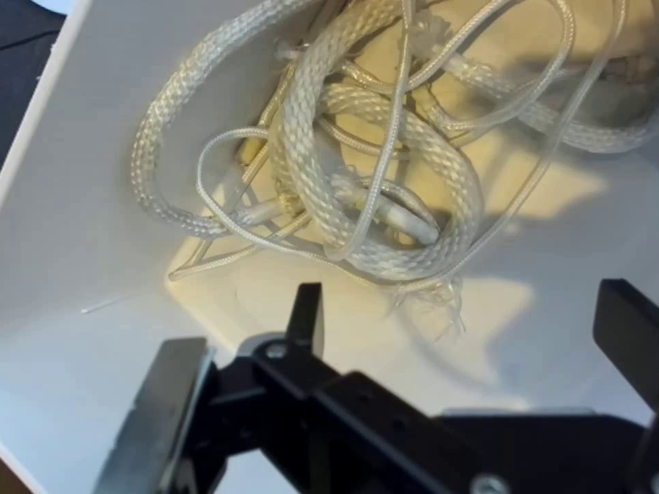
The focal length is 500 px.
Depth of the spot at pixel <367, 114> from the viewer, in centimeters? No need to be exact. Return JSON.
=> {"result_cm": 31}
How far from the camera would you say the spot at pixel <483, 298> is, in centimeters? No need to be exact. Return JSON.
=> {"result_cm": 31}
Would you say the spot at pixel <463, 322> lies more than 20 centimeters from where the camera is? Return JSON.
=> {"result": true}
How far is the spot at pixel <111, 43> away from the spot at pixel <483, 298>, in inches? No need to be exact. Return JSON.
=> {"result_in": 9}
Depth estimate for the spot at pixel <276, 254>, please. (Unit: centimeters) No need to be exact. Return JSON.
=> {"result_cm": 35}
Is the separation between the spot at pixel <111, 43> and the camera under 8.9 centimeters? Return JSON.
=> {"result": false}
